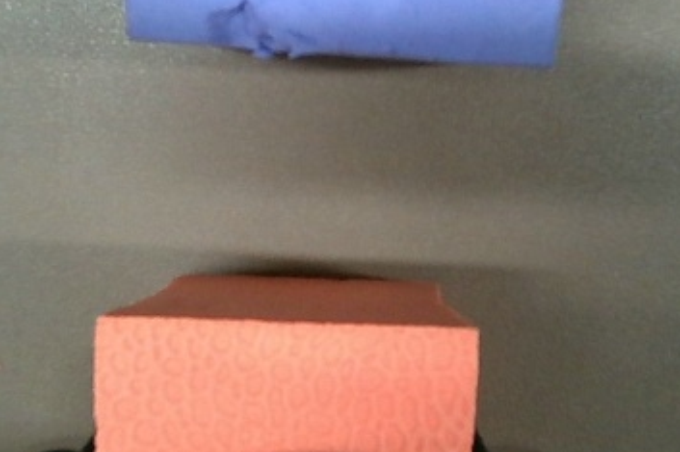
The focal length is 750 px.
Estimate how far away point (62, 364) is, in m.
0.175
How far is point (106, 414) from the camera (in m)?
0.117
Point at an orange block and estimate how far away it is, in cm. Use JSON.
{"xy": [287, 420], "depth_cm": 11.7}
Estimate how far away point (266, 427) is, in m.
0.117
